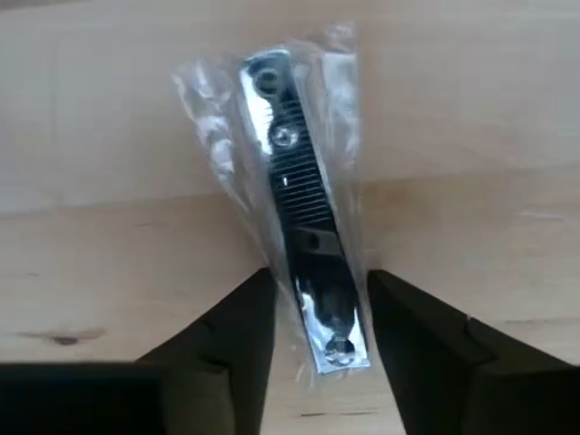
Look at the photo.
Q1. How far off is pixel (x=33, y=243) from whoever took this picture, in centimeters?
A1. Depth: 11.0 centimeters.

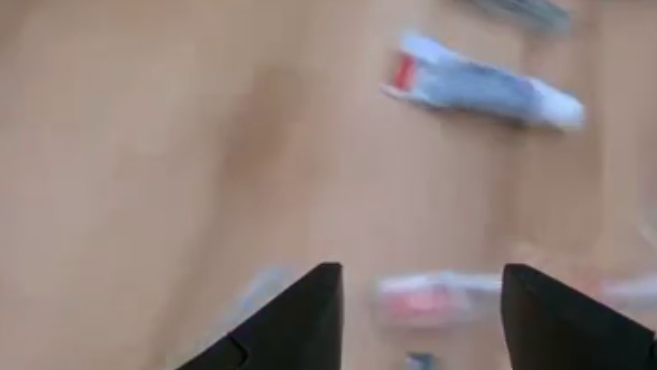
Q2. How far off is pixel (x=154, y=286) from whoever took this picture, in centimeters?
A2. Depth: 23.4 centimeters.

